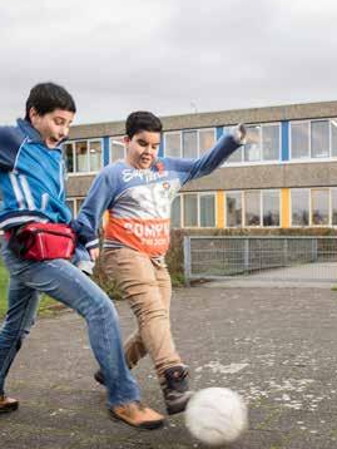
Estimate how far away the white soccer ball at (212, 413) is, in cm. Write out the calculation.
Opposite edges: (183, 416), (248, 416)
Actual span ≈ 32.7 cm
Span in pixels = 248 − 183 = 65 px
Focal length ≈ 640 px
Depth = focal length × actual span / span in pixels = 640 × 32.7 / 65 = 322.0 cm
